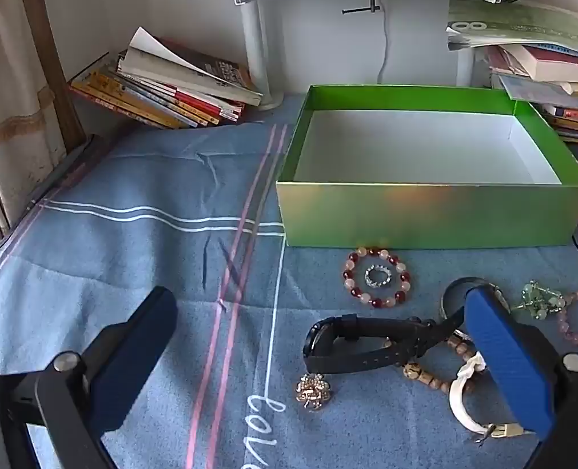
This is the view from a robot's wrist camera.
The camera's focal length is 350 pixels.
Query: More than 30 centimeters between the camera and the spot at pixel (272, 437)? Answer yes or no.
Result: no
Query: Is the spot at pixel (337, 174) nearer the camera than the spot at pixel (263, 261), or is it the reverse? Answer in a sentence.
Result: It looks like the spot at pixel (263, 261) is nearer.
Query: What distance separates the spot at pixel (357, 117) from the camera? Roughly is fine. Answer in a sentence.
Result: It's 42 centimeters away.
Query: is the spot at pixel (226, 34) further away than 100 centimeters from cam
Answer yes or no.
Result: no
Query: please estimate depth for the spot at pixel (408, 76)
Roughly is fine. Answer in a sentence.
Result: The camera is 56 centimeters from the spot at pixel (408, 76).
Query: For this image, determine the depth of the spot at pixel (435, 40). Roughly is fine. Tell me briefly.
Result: Close to 51 centimeters.
